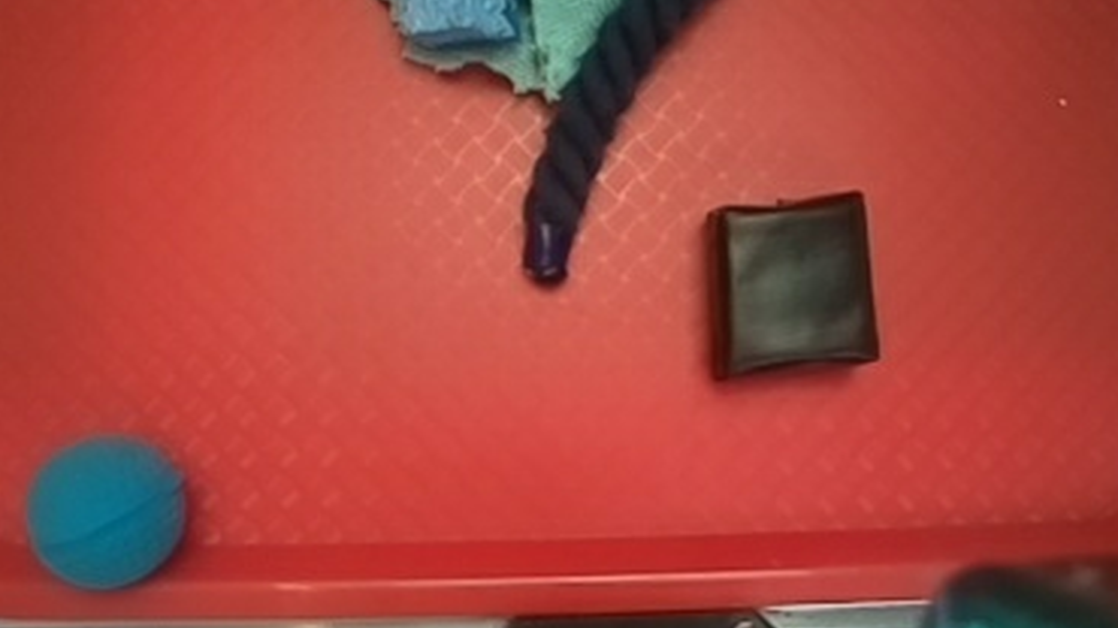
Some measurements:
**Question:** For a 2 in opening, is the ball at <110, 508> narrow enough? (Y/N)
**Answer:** Y

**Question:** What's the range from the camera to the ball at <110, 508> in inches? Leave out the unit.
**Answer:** 9.5

